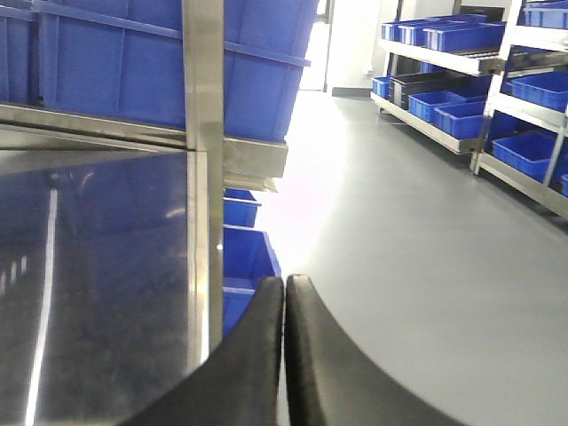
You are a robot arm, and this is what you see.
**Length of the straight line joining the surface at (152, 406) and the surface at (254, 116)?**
approximately 32 in

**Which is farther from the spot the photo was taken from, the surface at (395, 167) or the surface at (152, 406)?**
the surface at (395, 167)

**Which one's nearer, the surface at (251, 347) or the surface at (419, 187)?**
the surface at (251, 347)

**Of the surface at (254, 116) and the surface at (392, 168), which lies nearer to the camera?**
the surface at (254, 116)

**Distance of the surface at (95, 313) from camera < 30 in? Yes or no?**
yes

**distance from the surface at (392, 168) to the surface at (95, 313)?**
approximately 117 in

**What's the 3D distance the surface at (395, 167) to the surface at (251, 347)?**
approximately 126 in

